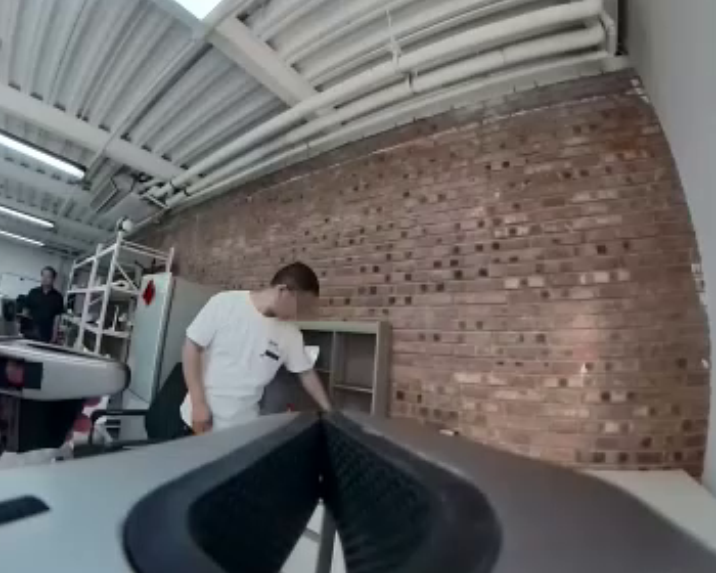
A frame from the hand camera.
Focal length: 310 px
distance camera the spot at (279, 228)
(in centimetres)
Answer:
222.4 cm
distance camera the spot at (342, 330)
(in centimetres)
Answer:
159.5 cm
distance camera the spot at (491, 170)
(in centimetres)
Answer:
146.3 cm
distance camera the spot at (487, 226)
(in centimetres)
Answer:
143.2 cm
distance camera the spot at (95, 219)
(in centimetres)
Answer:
394.3 cm
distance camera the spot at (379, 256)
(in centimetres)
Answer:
171.8 cm
